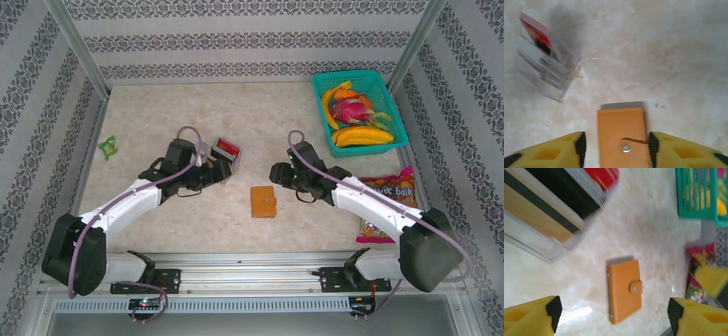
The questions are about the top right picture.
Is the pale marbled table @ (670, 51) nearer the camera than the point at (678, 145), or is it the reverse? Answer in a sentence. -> Of the point at (678, 145) and the pale marbled table @ (670, 51), the one nearer the lens is the point at (678, 145).
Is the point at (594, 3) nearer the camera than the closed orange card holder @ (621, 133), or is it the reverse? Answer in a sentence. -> Of the closed orange card holder @ (621, 133) and the point at (594, 3), the one nearer the lens is the closed orange card holder @ (621, 133).
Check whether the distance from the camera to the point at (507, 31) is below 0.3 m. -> No
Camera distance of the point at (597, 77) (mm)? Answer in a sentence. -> Looking through the camera, the point at (597, 77) is about 237 mm away.
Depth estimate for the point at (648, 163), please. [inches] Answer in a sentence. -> In camera coordinates, the point at (648, 163) has a depth of 6.9 in.
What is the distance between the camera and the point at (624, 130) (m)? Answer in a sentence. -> The point at (624, 130) has a depth from the camera of 0.193 m.
